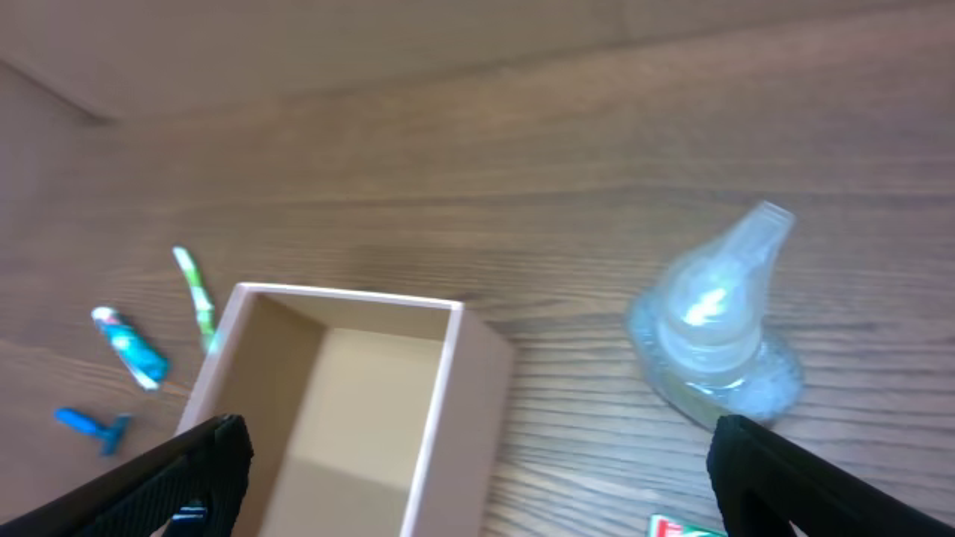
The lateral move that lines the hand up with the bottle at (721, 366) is 0.10 metres right.
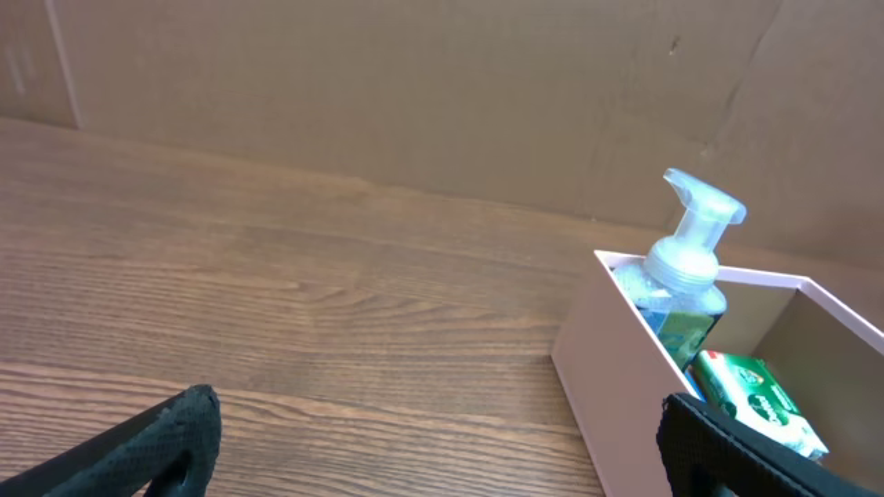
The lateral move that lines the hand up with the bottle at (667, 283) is 0.14 metres right.
